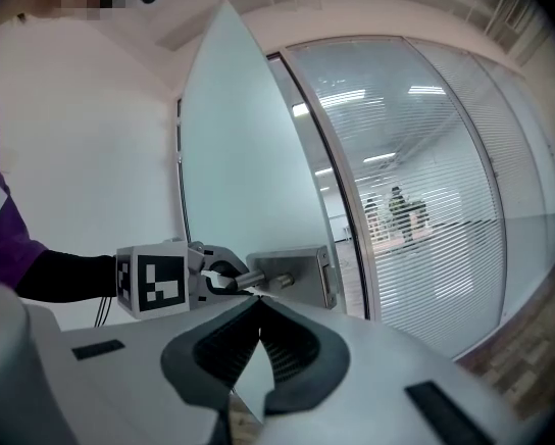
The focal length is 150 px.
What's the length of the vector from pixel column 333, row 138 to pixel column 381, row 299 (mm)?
801

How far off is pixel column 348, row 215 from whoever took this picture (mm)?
676

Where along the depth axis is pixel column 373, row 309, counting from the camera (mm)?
621

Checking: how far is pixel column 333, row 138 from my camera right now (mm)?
680

